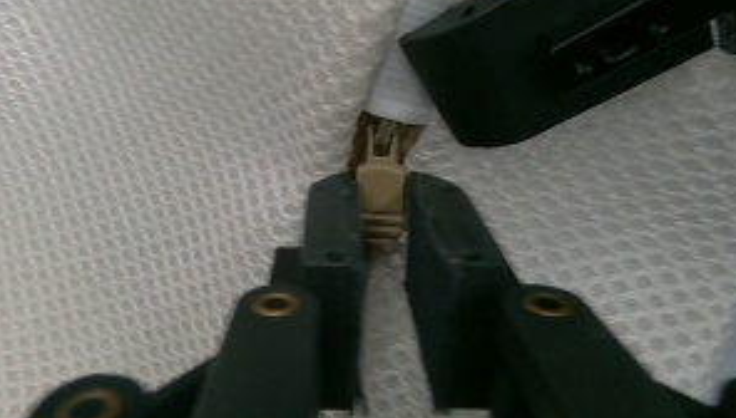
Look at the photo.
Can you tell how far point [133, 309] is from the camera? The z-distance from the camera to point [133, 309] is 5.1 in.
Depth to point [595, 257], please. The depth of point [595, 257] is 4.7 in.
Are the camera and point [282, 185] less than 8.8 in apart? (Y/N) Y.
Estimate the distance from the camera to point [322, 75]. Point [322, 75] lies at roughly 4.7 in from the camera.
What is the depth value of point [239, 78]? The camera sees point [239, 78] at a depth of 5.1 in.
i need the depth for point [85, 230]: The picture puts point [85, 230] at a depth of 5.5 in.
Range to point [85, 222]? The picture puts point [85, 222] at a depth of 5.5 in.
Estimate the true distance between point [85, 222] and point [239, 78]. The real-world distance between point [85, 222] and point [239, 78] is approximately 2.3 in.
